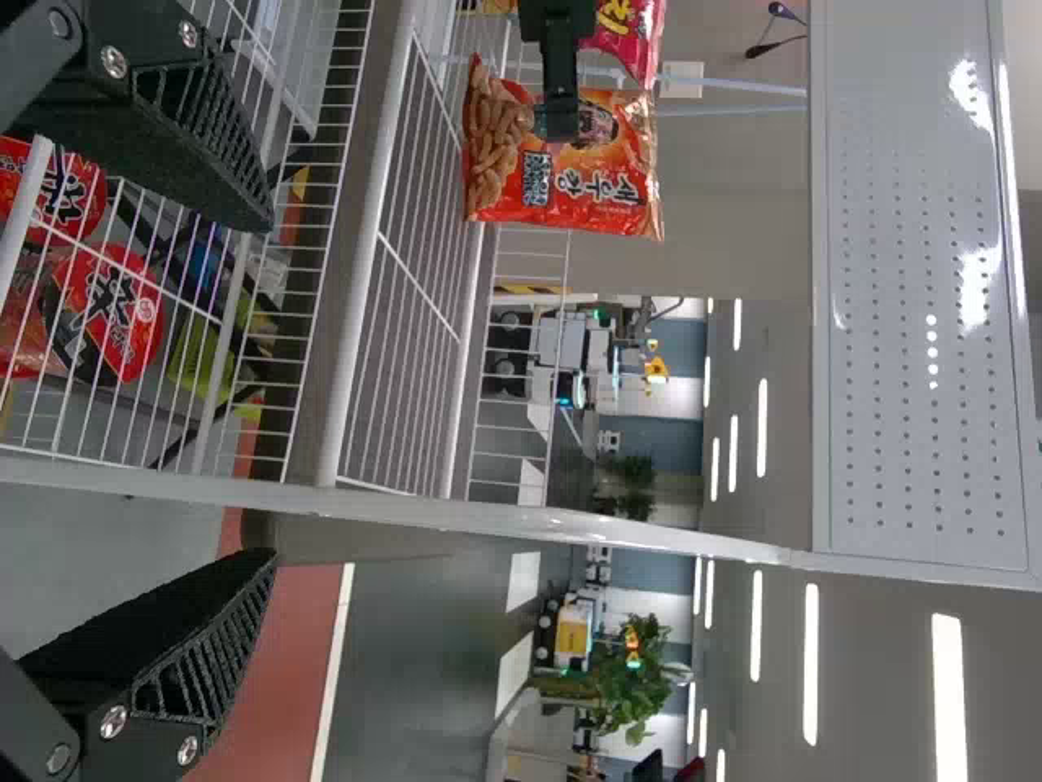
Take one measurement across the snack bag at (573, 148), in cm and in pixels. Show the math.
Physical size ~ 19.9 cm
Endpoints: (465, 136), (655, 157)
Apparent size = sqrt((655 - 465)**2 + (157 - 136)**2) = 191 px
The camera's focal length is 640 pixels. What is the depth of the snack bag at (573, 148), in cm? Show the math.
Distance = focal length * physical size / apparent size = 640 * 19.9 / 191 = 66.7 cm
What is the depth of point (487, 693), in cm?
527.8
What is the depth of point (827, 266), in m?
0.626
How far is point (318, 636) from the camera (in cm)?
242.4
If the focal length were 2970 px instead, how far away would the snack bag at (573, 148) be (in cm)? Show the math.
Distance = focal length * physical size / apparent size = 2970 * 19.9 / 191 = 309.4 cm
